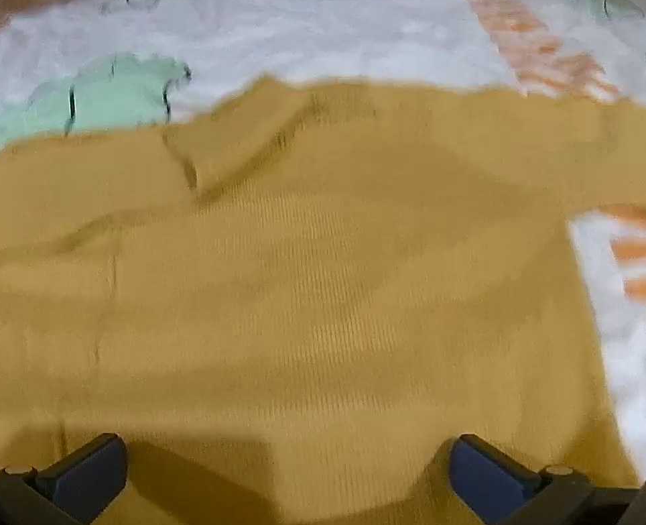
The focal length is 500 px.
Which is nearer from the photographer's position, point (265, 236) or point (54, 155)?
point (265, 236)

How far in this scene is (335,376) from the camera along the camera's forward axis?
0.505 feet

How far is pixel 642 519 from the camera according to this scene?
61 millimetres

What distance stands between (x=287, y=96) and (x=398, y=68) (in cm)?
9.6

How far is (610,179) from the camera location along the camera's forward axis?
244 millimetres

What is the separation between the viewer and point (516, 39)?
412 mm

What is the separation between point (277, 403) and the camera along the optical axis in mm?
146

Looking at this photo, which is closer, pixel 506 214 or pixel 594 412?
pixel 594 412

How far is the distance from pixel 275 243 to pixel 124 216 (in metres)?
0.081

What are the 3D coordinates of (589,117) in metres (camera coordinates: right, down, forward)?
(0.186, -0.106, 0.304)

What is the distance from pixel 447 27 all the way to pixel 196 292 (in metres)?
0.364

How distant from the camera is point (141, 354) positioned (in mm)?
167

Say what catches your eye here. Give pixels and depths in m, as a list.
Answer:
- sweater [286, 301]: 0.182 m

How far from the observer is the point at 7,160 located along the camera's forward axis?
0.999 ft

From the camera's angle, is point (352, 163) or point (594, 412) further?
point (352, 163)

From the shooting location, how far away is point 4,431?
0.140 metres

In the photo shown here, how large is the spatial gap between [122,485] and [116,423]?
2.8 cm

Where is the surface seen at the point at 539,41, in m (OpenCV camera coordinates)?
(0.206, -0.215, 0.414)
